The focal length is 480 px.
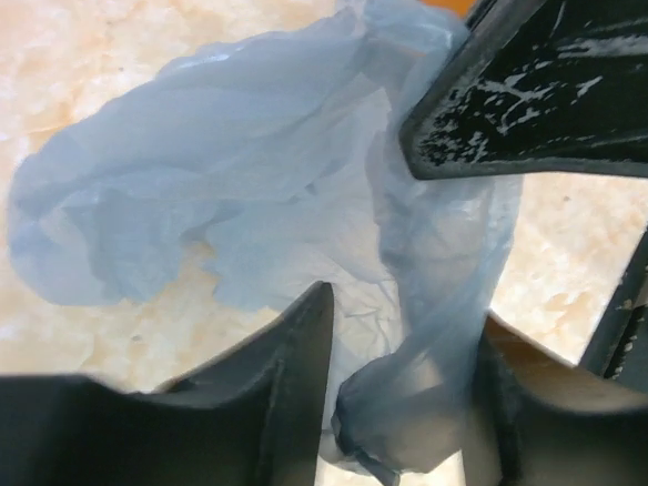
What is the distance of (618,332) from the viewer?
408mm

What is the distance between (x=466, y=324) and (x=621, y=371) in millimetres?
376

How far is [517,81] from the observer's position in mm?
76

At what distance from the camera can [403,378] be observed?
0.112 metres

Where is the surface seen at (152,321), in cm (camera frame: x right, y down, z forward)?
(-12.0, 5.5, 36.0)

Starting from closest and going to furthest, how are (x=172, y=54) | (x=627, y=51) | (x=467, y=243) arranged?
(x=627, y=51)
(x=467, y=243)
(x=172, y=54)

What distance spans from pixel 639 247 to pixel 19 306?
526 millimetres

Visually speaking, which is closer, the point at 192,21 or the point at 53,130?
the point at 53,130

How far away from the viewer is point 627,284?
424 millimetres

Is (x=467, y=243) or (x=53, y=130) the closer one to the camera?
(x=467, y=243)

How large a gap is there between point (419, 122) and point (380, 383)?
6.3 cm

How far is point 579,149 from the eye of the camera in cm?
8.1

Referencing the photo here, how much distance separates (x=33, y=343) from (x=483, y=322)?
0.333 metres

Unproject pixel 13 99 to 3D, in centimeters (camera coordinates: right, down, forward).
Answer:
(-23.4, -11.0, 39.6)

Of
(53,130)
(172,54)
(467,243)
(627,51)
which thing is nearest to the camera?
(627,51)

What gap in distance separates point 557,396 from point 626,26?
0.056 meters

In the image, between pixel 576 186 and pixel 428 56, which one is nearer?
pixel 428 56

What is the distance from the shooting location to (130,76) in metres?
0.417

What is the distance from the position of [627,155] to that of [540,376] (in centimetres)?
4.1

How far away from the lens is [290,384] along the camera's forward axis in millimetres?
80

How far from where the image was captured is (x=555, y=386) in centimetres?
7.3

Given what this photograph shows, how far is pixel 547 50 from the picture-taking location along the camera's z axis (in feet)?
0.231

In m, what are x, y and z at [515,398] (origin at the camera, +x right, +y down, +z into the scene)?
(0.030, 0.024, 0.071)
